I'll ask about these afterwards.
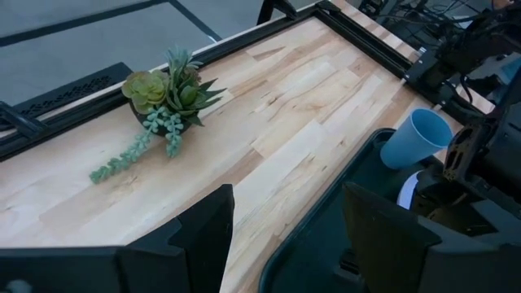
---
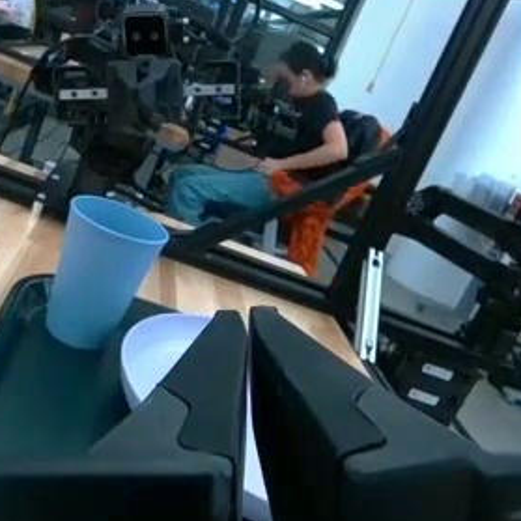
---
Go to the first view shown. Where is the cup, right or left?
Right
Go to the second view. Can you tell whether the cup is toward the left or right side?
Left
